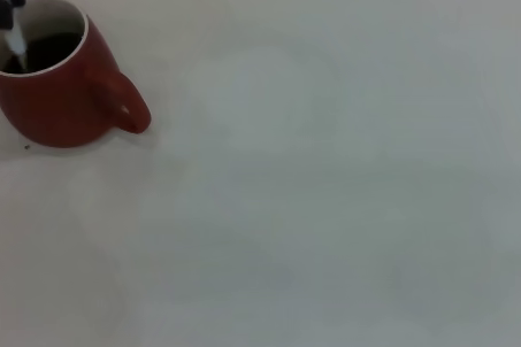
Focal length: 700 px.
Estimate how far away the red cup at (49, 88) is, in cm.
54.1
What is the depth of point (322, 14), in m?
0.648
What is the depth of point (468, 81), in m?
0.610
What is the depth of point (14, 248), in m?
0.532
